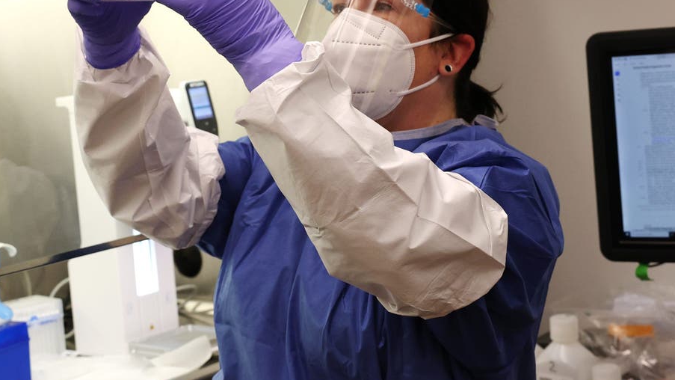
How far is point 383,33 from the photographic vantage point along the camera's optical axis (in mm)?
1176

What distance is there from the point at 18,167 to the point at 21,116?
94 millimetres

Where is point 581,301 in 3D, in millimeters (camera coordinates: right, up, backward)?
(620, -284, -2317)

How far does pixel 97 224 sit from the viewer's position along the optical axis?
172cm

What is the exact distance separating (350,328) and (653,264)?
0.97 meters

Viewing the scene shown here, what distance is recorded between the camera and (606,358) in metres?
1.96

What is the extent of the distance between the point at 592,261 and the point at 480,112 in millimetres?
1047

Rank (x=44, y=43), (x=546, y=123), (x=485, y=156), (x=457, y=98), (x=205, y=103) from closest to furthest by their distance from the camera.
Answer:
(x=485, y=156)
(x=457, y=98)
(x=44, y=43)
(x=205, y=103)
(x=546, y=123)

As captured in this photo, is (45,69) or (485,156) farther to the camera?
(45,69)

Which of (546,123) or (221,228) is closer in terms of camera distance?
(221,228)

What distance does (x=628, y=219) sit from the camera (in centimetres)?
174

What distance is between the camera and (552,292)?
239cm

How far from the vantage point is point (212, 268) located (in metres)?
2.45

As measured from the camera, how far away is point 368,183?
2.98ft

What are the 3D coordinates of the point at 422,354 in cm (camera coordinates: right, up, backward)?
(11, -20, -112)

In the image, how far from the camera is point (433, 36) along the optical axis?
4.09 ft

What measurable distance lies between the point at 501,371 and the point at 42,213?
91 cm

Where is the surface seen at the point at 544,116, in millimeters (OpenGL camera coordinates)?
(534, 190, -2366)

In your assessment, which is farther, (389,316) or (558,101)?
(558,101)

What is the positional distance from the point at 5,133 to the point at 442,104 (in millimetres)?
800

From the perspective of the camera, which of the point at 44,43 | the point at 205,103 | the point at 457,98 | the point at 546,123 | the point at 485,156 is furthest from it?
the point at 546,123

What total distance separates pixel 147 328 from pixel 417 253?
1.16 m

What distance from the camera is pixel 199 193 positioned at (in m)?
1.34
